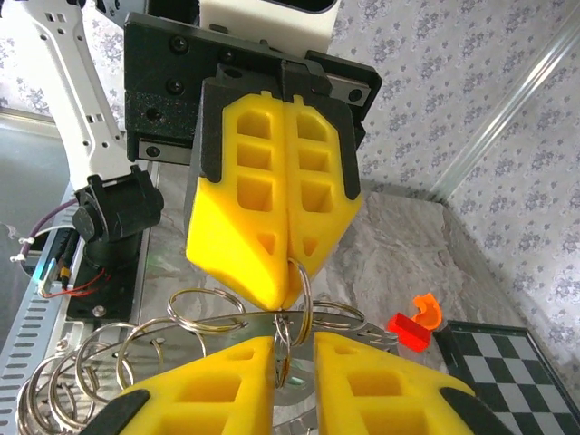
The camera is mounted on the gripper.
Give me the depth of the spot at (254, 203). I need it in cm. Roughly is fine. Answer: approx. 10cm
Out of the spot at (18, 130) and the spot at (482, 230), which one is the farther away? Answer: the spot at (482, 230)
How far off is the spot at (24, 51) from whoever took this picture in cm? Roughly is fine. Answer: approx. 39cm
Straight-line distance, the spot at (482, 230) to the spot at (24, 51) in cm? Roughly is fine. Answer: approx. 91cm
Can you see whether the spot at (444, 276) or the spot at (509, 352) is farther from the camera? Answer: the spot at (444, 276)
